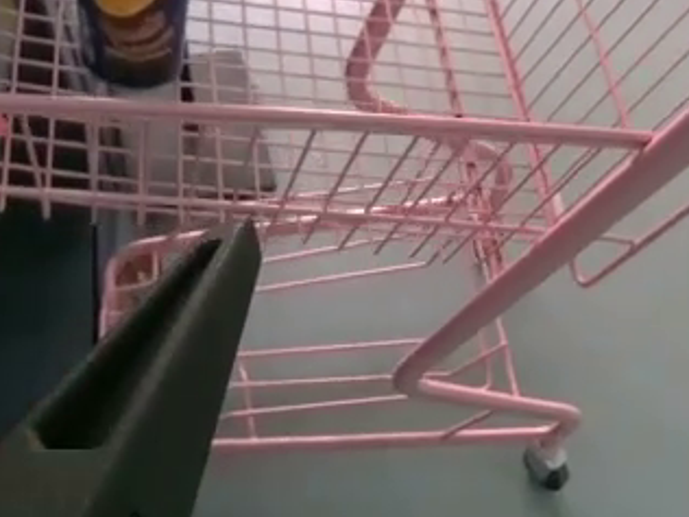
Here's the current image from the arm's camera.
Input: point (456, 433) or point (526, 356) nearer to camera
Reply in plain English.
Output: Point (456, 433), by the look of it.
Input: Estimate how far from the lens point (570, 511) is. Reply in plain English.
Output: The camera is 1.054m from point (570, 511).
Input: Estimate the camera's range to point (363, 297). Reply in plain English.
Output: It's roughly 1.168m from the lens.
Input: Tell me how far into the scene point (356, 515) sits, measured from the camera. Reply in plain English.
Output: Around 1.023m.
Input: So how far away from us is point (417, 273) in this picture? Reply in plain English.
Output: 1.202m from the camera.
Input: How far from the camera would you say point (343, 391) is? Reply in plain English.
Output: The depth is 1.076m.
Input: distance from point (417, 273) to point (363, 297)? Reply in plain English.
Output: Around 0.104m.
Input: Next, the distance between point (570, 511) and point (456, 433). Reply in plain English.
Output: It comes to 0.279m.
